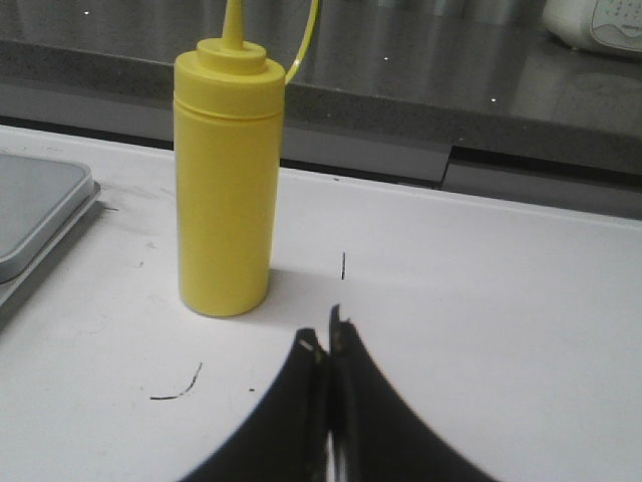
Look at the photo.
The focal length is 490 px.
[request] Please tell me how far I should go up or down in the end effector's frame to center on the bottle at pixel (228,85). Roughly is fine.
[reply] 5 cm up
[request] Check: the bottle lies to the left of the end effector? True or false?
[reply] true
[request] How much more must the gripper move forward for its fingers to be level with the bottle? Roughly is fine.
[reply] approximately 16 cm
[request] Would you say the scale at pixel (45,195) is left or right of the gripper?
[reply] left
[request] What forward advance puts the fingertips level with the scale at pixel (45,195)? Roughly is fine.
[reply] approximately 26 cm
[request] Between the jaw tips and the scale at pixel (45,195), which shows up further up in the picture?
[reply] the scale at pixel (45,195)
